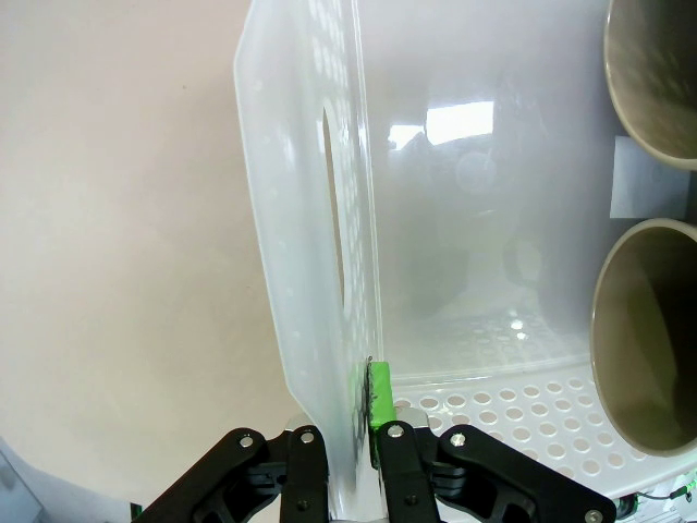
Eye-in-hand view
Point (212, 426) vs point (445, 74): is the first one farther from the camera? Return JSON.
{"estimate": true}
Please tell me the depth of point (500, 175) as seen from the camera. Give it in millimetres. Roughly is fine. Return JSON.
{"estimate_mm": 160}
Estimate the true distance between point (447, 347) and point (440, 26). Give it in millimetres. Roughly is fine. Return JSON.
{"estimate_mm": 151}
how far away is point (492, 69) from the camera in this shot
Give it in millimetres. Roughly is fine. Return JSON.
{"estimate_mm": 142}
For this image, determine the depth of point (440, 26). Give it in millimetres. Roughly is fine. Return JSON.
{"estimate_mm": 137}
